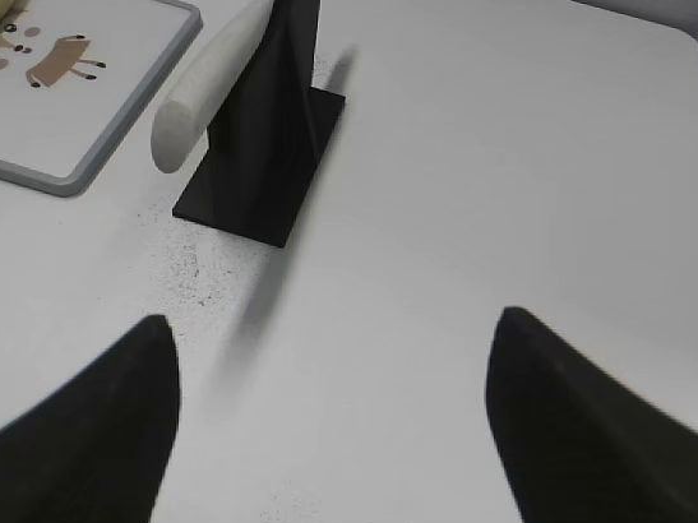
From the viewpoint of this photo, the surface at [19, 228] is 39.5 cm away.
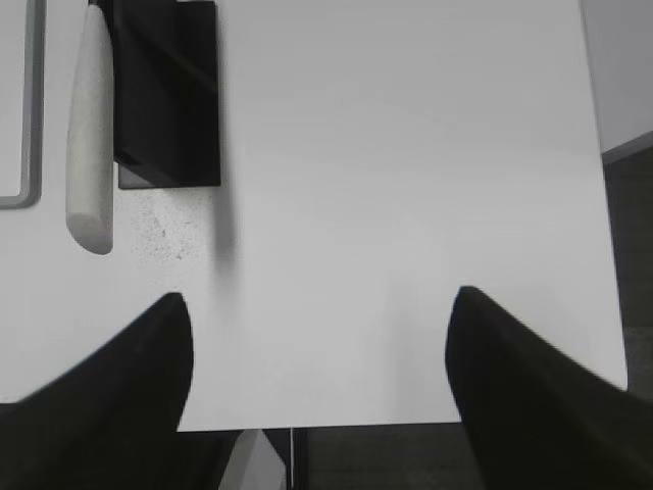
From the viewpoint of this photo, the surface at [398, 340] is 38.6 cm away.
